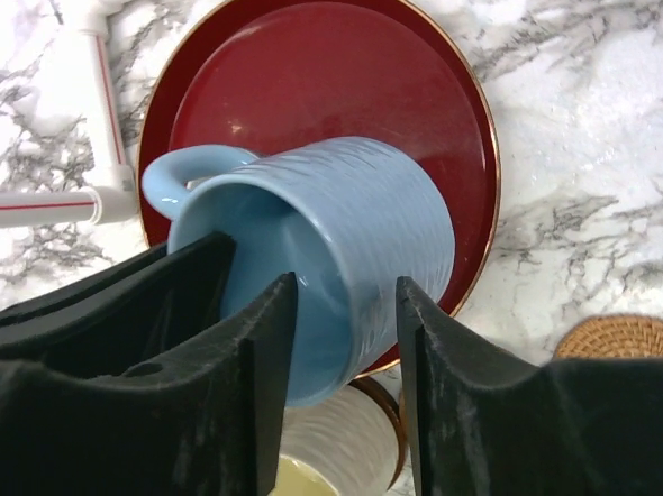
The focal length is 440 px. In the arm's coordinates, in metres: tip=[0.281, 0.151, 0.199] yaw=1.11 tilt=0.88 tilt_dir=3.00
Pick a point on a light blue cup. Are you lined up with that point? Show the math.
Light blue cup: at (341, 212)
Spot straight below the gripper: (345, 287)
Gap right in the image ≈ -0.001 m
Gap up in the image ≈ 0.025 m
Image right, in the arm's axes = (cos(yaw), sin(yaw)) = (cos(1.11), sin(1.11)) = (0.445, 0.896)
Image up, in the arm's axes = (-sin(yaw), cos(yaw)) = (-0.896, 0.445)
Move = gap right × image right + gap up × image up = -0.001 × (0.445, 0.896) + 0.025 × (-0.896, 0.445) = (-0.023, 0.010) m
New position = tip + move = (0.281, 0.151) + (-0.023, 0.010) = (0.258, 0.161) m
Length of the move = √((-0.023)² + 0.010²) = 0.025 m
Lined up (within 0.02 m)? 0.025 ≥ 0.02, so no
